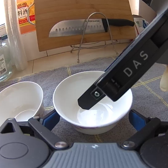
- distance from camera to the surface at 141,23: 0.401 meters
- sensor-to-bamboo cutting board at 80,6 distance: 0.305 meters
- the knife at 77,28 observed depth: 0.315 meters
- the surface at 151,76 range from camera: 0.265 meters
